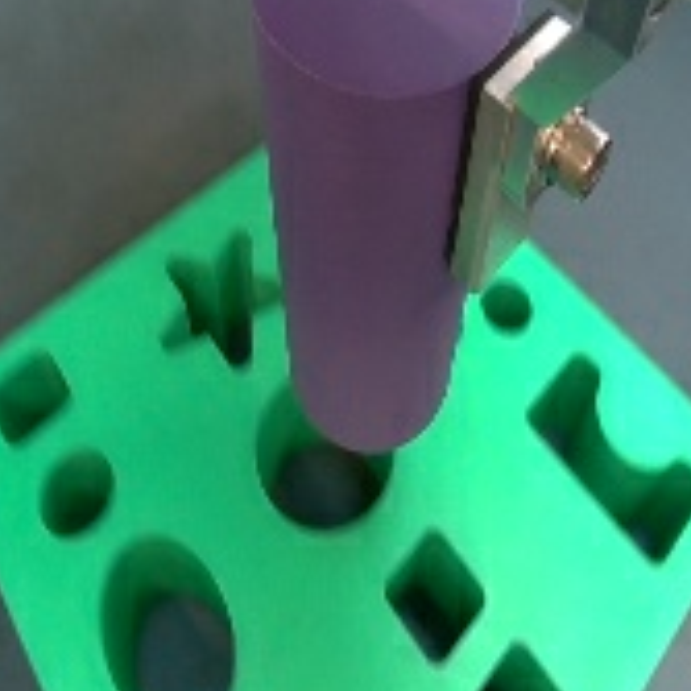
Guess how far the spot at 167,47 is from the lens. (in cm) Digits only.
34.0

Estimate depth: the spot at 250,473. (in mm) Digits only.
247

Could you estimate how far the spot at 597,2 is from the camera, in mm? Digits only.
97

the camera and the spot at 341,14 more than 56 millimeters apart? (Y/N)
Y

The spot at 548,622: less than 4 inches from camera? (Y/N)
N

